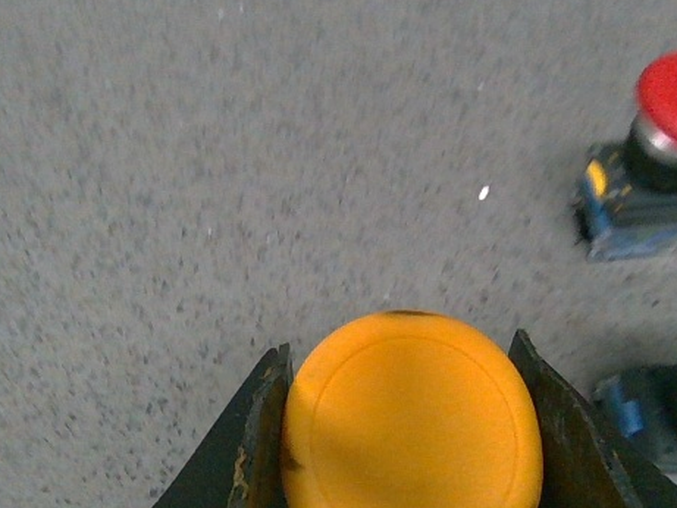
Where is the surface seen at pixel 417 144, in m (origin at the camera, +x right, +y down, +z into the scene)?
(0.035, -0.048, 0.256)

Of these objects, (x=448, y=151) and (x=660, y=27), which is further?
(x=660, y=27)

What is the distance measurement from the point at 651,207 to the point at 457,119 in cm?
9.6

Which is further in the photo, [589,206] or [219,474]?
[589,206]

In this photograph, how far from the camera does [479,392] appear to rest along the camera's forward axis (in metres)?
0.08

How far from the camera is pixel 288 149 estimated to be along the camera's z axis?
0.848ft

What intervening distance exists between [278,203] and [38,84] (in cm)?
14.7

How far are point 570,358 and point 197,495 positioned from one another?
6.63 inches

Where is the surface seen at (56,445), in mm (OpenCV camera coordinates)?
(-96, 65, 200)

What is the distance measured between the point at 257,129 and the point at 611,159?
148 mm

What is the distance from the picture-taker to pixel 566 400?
8.1 centimetres

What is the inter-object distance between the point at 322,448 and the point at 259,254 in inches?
6.17

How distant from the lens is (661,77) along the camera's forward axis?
0.17 m

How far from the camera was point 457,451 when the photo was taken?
0.265 ft

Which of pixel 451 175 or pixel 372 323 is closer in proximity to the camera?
pixel 372 323

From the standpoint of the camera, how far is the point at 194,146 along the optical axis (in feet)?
0.86

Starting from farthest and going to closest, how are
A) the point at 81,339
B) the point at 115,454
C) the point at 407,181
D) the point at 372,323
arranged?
the point at 407,181, the point at 81,339, the point at 115,454, the point at 372,323

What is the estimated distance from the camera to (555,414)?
79 mm

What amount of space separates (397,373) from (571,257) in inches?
6.36

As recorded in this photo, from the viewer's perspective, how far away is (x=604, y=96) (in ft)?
0.86

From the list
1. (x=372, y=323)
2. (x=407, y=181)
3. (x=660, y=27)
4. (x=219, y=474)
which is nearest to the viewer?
(x=219, y=474)

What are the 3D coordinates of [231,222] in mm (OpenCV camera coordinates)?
(-44, -13, 241)

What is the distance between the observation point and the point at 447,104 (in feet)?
0.87
